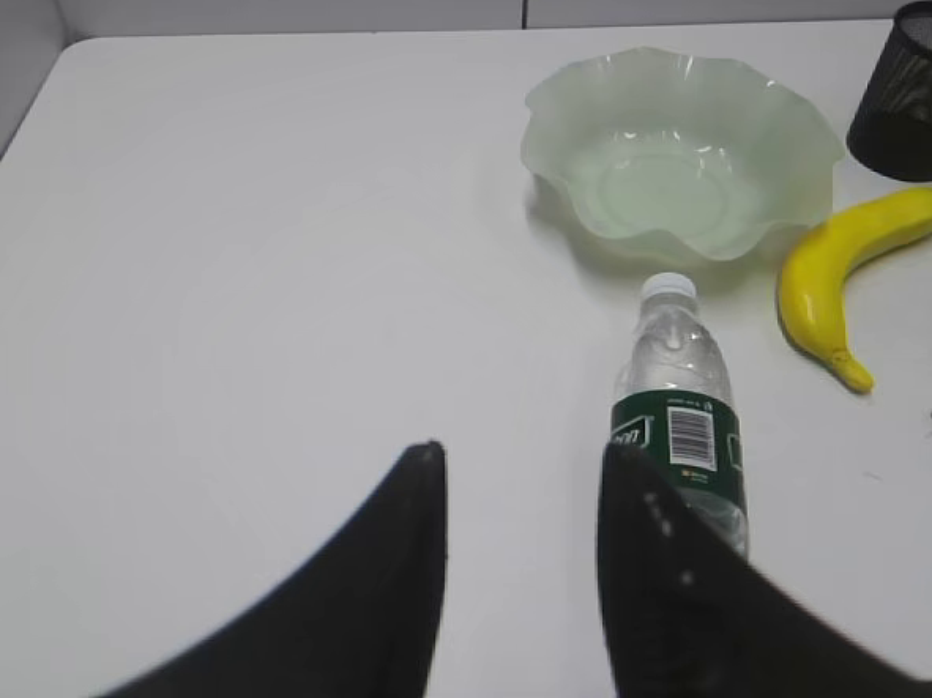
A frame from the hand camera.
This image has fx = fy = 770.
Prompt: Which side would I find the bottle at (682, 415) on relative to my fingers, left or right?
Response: Right

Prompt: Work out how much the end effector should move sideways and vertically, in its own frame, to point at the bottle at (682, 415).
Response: 76 mm to the right; 102 mm down

